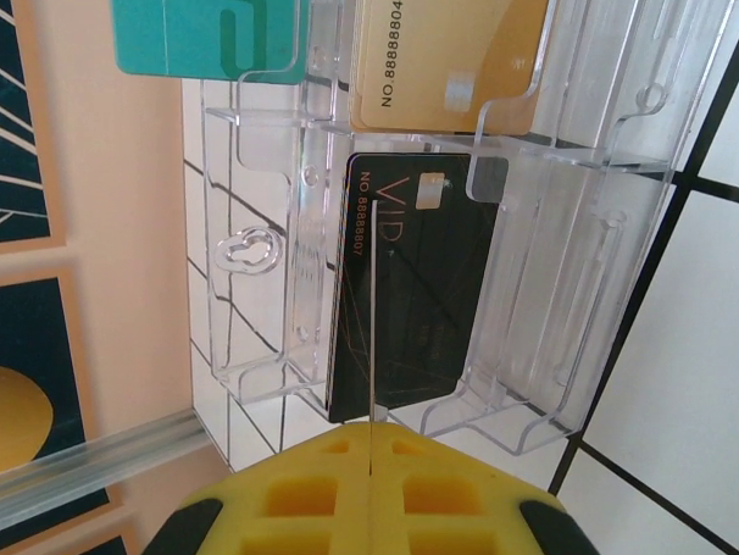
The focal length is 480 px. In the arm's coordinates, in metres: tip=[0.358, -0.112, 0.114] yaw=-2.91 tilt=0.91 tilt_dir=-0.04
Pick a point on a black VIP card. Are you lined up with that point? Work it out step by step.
Black VIP card: at (433, 243)
Going straight down, the gripper lands at: (623, 325)
Error right in the picture ≈ -0.036 m
Error up in the picture ≈ 0.028 m
Picture right, in the arm's axes = (cos(yaw), sin(yaw)) = (cos(-2.91), sin(-2.91)) = (-0.973, -0.230)
Picture up, in the arm's axes = (-sin(yaw), cos(yaw)) = (0.230, -0.973)
Move = error right · picture right + error up · picture up = -0.036 · (-0.973, -0.230) + 0.028 · (0.230, -0.973) = (0.041, -0.019) m
Goal = tip + move = (0.358, -0.112) + (0.041, -0.019) = (0.399, -0.131) m
Distance to move = √(0.041² + (-0.019)²) = 0.045 m
Lined up (within 0.02 m)? 0.045 ≥ 0.02, so no
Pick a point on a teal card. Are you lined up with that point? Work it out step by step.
Teal card: at (209, 27)
Going straight down, the gripper lands at: (623, 325)
Error right in the picture ≈ -0.082 m
Error up in the picture ≈ 0.090 m
Picture right, in the arm's axes = (cos(yaw), sin(yaw)) = (cos(-2.91), sin(-2.91)) = (-0.973, -0.230)
Picture up, in the arm's axes = (-sin(yaw), cos(yaw)) = (0.230, -0.973)
Move = error right · picture right + error up · picture up = -0.082 · (-0.973, -0.230) + 0.090 · (0.230, -0.973) = (0.100, -0.069) m
Goal = tip + move = (0.358, -0.112) + (0.100, -0.069) = (0.458, -0.181) m
Distance to move = √(0.100² + (-0.069)²) = 0.121 m
Lined up (within 0.02 m)? 0.121 ≥ 0.02, so no
